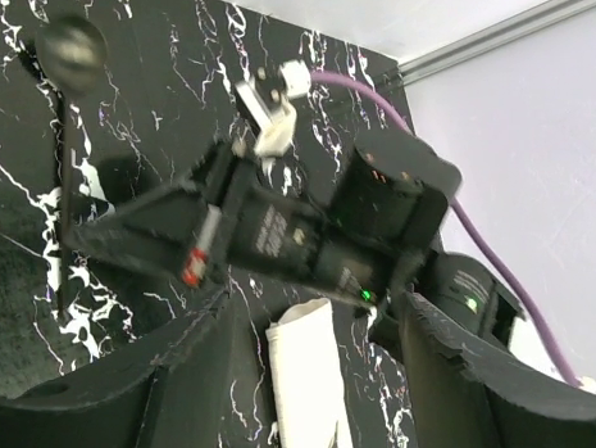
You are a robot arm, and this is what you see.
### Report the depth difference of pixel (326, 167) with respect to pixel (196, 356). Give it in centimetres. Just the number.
49.3

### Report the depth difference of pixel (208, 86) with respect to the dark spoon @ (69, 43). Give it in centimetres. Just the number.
10.8

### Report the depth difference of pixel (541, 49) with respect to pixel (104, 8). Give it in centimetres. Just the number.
32.8

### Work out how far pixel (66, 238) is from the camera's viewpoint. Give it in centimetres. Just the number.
32.7

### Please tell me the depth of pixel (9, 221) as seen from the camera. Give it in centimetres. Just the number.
31.7

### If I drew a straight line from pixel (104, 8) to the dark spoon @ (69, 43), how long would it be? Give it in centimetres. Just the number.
5.7

